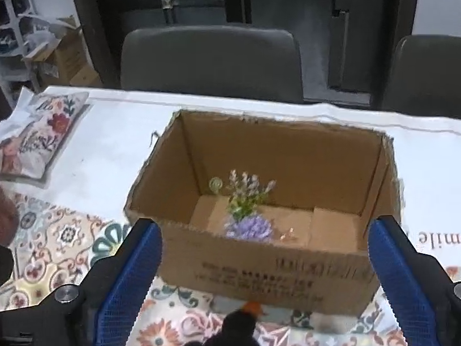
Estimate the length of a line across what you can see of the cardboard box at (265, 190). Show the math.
Physical span ≈ 19.1 cm
Edges: (248, 300), (276, 121)
Apparent span = √((276 - 248)² + (300 - 121)²) = 181 px
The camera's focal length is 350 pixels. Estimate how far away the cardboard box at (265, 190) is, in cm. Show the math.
Distance from the camera = focal length × physical span / apparent span = 350 × 19.1 / 181 = 36.9 cm
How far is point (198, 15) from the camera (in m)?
1.57
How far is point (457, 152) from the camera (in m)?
0.51
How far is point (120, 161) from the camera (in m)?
0.53
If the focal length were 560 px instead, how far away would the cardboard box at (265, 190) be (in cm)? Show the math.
Distance from the camera = focal length × physical span / apparent span = 560 × 19.1 / 181 = 59.1 cm
